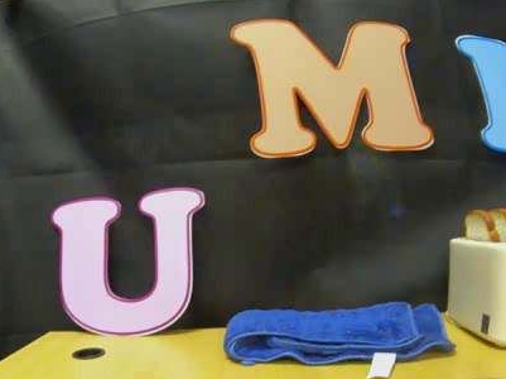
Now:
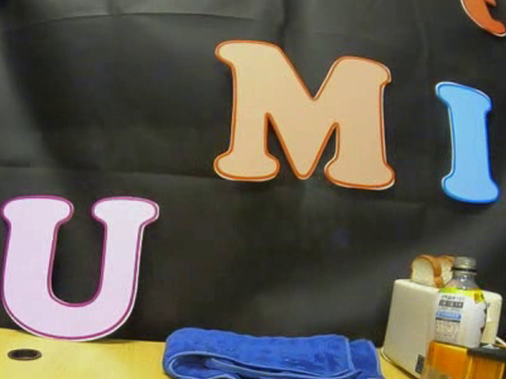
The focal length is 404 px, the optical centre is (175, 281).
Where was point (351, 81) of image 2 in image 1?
[370, 46]
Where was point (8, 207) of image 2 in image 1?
[56, 214]
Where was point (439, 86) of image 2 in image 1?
[459, 40]
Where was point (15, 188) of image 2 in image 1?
[61, 195]
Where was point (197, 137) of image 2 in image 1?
[229, 120]
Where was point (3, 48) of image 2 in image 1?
[23, 62]
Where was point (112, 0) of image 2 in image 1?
[119, 0]
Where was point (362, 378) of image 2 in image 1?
[427, 343]
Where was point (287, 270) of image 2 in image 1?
[341, 243]
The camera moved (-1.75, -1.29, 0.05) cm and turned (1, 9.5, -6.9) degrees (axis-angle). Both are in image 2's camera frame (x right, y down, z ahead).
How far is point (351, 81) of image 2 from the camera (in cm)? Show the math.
Match in image 1: (370, 46)
Lens distortion: too large to triangulate
Estimated depth: about 61.9 cm
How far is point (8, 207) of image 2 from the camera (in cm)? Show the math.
Match in image 1: (56, 214)
Lens distortion: too large to triangulate
Estimated depth: about 69.5 cm
